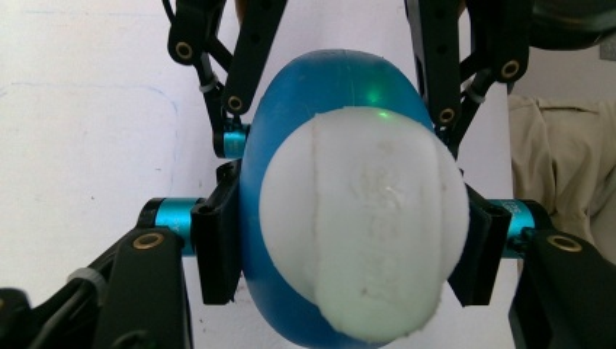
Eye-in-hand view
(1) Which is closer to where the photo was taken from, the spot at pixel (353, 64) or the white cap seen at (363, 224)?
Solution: Pretty sure it's the white cap seen at (363, 224).
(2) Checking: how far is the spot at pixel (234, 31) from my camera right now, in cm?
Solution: Its depth is about 30 cm.
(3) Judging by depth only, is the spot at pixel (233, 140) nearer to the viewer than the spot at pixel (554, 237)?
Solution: no
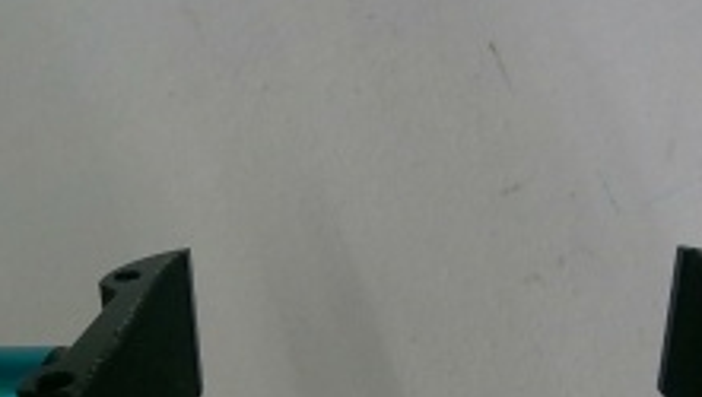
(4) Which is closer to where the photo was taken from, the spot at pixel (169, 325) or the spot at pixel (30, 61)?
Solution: Pretty sure it's the spot at pixel (169, 325).
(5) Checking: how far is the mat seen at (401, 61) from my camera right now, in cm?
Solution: Its depth is about 21 cm.
